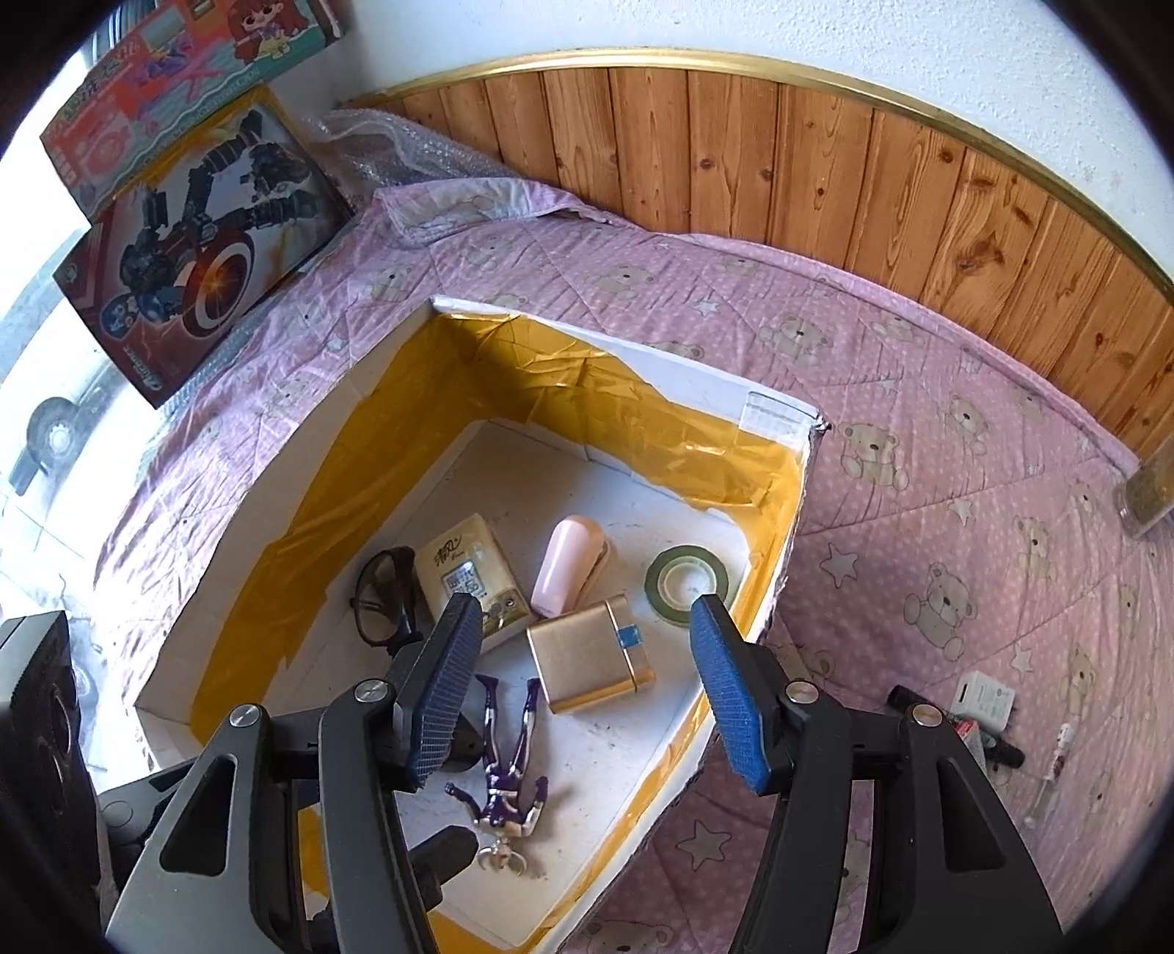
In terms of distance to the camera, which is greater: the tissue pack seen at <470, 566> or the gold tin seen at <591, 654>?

The tissue pack

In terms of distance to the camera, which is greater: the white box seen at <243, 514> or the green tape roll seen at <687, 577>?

The green tape roll

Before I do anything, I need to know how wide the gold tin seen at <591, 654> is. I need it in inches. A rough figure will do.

About 2 inches

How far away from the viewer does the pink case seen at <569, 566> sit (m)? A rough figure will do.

About 0.24 meters

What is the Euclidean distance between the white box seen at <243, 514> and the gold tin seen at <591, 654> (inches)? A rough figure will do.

About 7 inches

